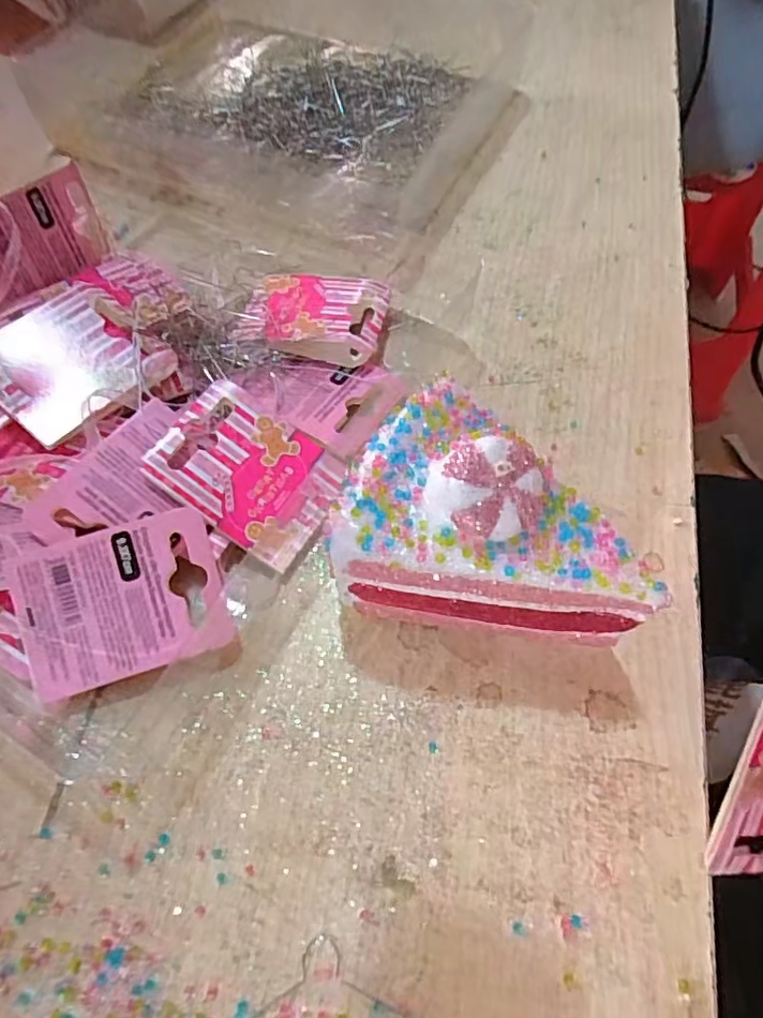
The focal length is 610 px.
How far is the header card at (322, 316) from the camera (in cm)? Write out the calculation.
Endpoints: (250, 298), (382, 330)
Physical span ≈ 5.6 cm
Apparent span = √((382 - 250)² + (330 - 298)²) = 136 px
Distance = focal length · physical span / apparent span = 610 · 5.6 / 136 = 25.1 cm
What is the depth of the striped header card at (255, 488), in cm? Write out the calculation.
Endpoints: (179, 414), (323, 525)
Physical span ≈ 6.2 cm
Apparent span = √((323 - 179)² + (525 - 414)²) = 182 px
Distance = focal length · physical span / apparent span = 610 · 6.2 / 182 = 20.8 cm
